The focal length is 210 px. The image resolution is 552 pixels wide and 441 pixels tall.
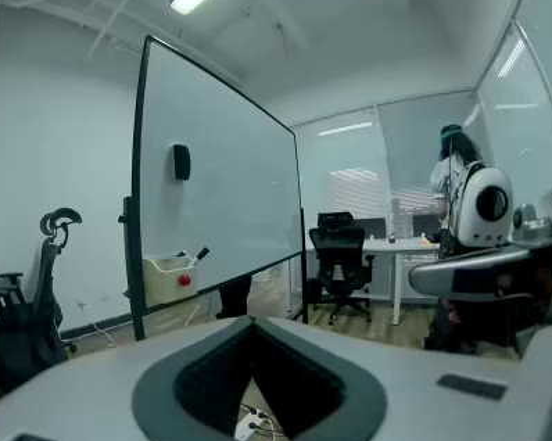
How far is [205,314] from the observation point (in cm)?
245.0

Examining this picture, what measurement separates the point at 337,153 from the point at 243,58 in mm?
2070

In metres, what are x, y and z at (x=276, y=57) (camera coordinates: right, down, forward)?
(0.071, -2.560, 2.798)

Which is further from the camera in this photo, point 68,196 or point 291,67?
point 291,67

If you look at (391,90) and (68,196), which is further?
(391,90)

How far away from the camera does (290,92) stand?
9.336 ft

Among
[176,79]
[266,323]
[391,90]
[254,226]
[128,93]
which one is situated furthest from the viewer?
[391,90]

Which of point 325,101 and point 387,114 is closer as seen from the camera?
point 387,114

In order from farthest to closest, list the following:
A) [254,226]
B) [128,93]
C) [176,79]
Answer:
[128,93]
[254,226]
[176,79]

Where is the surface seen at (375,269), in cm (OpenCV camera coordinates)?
(118.9, 58.6, 240.0)

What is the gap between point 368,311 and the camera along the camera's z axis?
206.4 cm

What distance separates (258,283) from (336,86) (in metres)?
3.183

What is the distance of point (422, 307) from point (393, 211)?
1.139 m

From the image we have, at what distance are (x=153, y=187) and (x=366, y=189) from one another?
242.8 cm

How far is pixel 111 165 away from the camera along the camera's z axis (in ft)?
5.939

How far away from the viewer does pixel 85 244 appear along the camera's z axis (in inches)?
62.41

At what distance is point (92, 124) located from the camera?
5.169 feet

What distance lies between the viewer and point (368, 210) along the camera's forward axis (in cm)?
245.2

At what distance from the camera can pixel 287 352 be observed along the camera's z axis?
78 millimetres

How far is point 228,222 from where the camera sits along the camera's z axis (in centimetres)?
82.0

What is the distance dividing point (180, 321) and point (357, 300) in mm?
2079

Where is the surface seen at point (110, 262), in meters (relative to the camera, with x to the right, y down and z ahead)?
(-1.755, 0.470, 1.815)

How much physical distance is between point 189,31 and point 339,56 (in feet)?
6.822
